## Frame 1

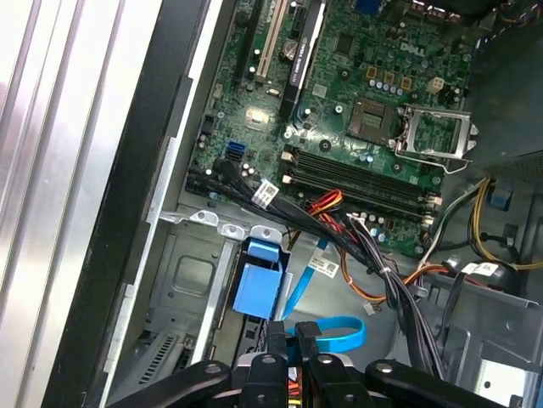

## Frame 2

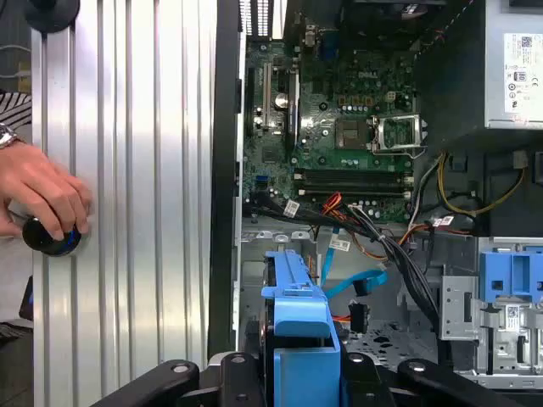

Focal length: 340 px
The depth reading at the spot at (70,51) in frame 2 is 47 centimetres.
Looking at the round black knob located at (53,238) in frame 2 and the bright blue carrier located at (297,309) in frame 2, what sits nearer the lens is the bright blue carrier.
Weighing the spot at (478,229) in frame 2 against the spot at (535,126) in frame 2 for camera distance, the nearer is the spot at (535,126) in frame 2.
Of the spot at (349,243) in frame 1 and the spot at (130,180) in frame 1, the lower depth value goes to the spot at (130,180) in frame 1.
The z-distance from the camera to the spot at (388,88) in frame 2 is 46 centimetres.
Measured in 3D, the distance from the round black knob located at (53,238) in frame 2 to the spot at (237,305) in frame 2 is 27 centimetres.
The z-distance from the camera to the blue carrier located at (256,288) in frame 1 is 18 centimetres.
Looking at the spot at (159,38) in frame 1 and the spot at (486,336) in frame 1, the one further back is the spot at (486,336) in frame 1.
